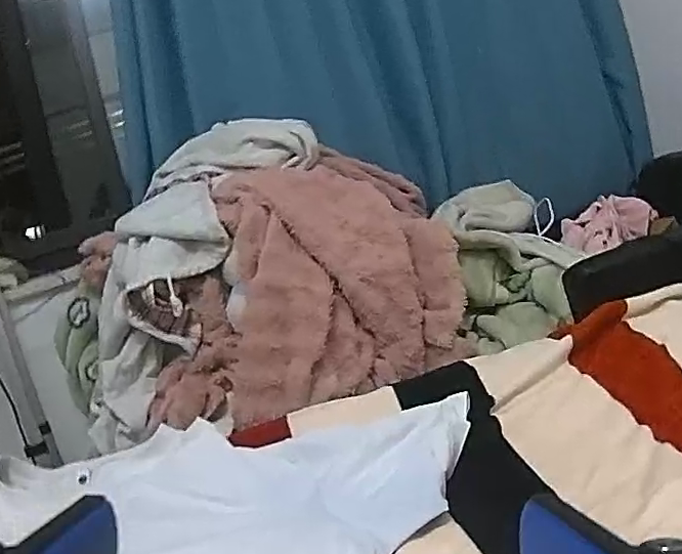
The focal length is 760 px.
Relative to the camera, the spot at (x=501, y=120) sits at a depth of 198 cm.
The extra depth of the spot at (x=12, y=272) over the spot at (x=409, y=278) is 41 cm.
The spot at (x=409, y=278) and the spot at (x=294, y=242) sit about 22 cm from each other.
The spot at (x=219, y=184) lies at roughly 144 cm from the camera.
